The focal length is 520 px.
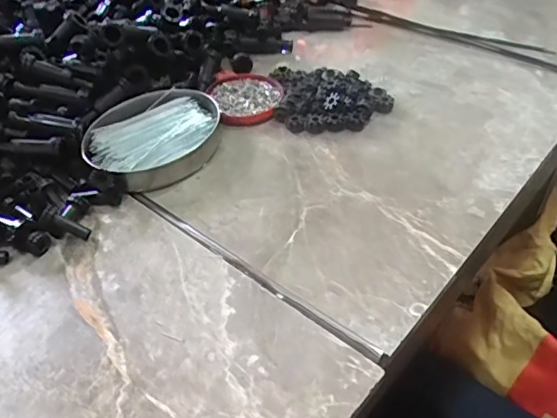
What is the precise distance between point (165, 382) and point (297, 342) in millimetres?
87

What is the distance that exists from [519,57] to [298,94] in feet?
0.863

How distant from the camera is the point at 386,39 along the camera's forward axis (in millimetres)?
638

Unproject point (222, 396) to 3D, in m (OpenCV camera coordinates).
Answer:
(-0.034, 0.113, 0.314)

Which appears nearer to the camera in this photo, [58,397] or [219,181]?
[58,397]

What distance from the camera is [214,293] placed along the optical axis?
371 millimetres

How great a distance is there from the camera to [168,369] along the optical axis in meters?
0.329

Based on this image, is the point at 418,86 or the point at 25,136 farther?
the point at 418,86

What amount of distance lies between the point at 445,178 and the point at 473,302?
24.4 cm

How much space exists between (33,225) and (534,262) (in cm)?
54.4

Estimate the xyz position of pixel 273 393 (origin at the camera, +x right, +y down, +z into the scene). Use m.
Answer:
(-0.003, 0.112, 0.314)

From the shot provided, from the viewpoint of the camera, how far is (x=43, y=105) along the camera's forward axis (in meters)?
0.476

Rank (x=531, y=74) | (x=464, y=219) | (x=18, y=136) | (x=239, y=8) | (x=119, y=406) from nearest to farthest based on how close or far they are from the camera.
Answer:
(x=119, y=406)
(x=464, y=219)
(x=18, y=136)
(x=531, y=74)
(x=239, y=8)

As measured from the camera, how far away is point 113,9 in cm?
65.8

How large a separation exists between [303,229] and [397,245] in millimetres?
74

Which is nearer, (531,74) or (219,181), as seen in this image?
(219,181)

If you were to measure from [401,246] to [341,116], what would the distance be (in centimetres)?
16.3

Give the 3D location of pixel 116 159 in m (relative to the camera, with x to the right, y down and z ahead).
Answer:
(-0.145, -0.044, 0.465)

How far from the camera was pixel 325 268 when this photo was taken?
1.258ft

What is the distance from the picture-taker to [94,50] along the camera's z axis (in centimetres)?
51.7

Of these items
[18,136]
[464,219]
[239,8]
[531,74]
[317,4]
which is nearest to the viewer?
[464,219]

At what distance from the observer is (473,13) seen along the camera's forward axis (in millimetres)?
674

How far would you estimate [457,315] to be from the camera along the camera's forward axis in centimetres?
61.5
